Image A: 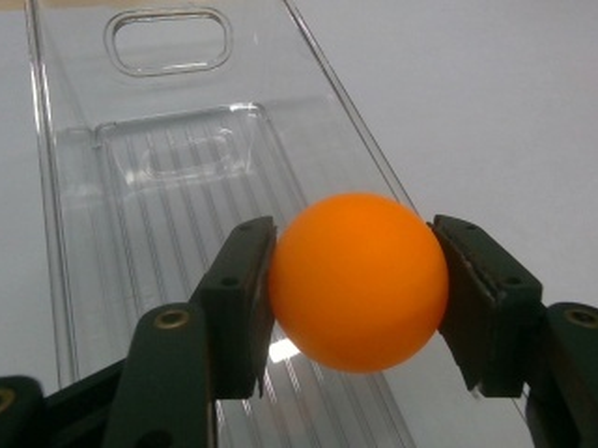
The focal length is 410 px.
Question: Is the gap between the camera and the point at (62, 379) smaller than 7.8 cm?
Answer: no

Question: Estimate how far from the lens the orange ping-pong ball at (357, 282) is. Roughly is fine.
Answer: 7 cm

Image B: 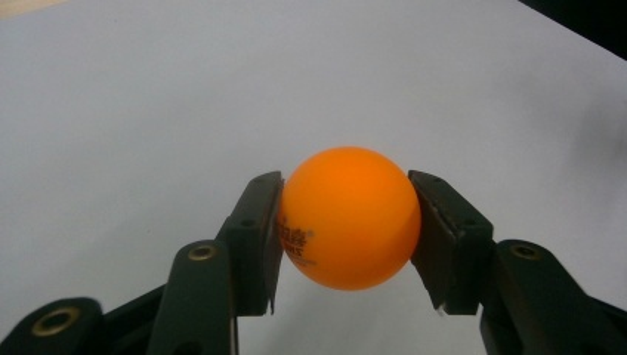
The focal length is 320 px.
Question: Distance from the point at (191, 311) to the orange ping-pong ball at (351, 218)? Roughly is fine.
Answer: 3 cm

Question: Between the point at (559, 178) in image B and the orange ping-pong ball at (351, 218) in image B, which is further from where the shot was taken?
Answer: the point at (559, 178) in image B

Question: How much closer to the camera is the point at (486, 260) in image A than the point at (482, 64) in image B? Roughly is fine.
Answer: 25 cm

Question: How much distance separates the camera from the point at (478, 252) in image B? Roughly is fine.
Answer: 7 cm

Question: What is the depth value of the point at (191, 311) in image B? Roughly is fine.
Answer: 5 cm

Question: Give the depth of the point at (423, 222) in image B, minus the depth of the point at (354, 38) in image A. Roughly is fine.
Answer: -20 cm

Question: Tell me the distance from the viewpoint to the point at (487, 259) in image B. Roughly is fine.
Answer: 7 cm

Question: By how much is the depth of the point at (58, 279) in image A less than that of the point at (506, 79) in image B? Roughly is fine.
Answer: 14 cm

